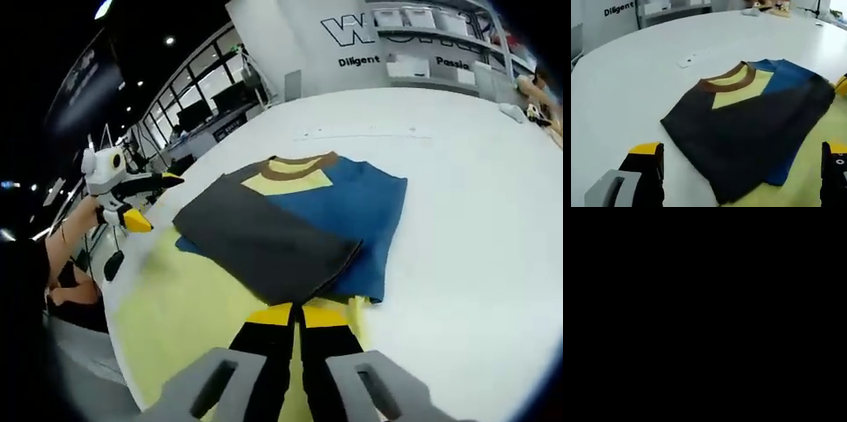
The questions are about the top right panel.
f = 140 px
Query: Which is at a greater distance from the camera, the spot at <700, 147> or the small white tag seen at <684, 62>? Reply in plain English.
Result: the small white tag seen at <684, 62>
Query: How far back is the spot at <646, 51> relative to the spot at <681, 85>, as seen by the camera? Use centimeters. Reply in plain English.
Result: 15.5cm.
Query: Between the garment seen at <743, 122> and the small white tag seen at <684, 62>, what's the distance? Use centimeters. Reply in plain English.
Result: Around 24.3cm, point to point.
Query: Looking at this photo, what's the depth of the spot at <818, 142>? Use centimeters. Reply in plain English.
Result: Depth: 16.4cm.
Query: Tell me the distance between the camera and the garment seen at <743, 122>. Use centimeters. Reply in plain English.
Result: About 20.5cm.
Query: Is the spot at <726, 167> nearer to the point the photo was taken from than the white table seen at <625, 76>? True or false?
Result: True.
